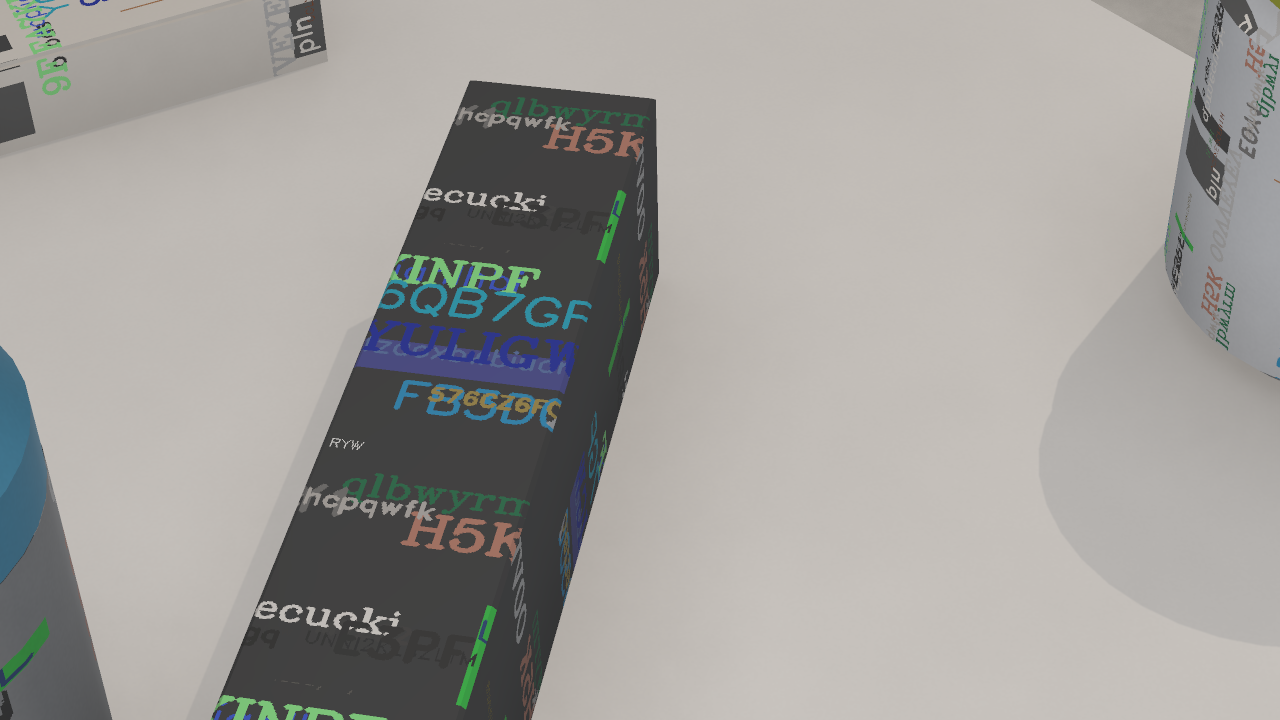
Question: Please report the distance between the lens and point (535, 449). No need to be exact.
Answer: 42 centimeters

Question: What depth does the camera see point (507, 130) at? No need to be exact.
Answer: 48 centimeters

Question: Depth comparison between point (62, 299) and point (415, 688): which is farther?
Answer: Point (62, 299)

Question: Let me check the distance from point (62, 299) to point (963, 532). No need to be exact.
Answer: 20 centimeters

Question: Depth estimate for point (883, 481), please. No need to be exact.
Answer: 48 centimeters

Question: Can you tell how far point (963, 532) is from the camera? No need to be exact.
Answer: 47 centimeters

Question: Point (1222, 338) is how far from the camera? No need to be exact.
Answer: 49 centimeters

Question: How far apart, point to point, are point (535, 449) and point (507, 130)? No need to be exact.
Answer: 9 centimeters

